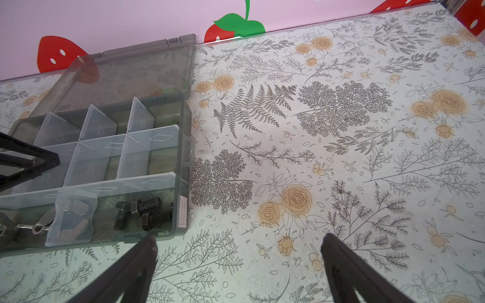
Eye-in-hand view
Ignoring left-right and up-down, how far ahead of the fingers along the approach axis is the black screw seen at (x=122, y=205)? 0.113 meters
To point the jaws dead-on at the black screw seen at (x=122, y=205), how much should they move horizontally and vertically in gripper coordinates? left: 0.157 meters, then down: 0.083 meters
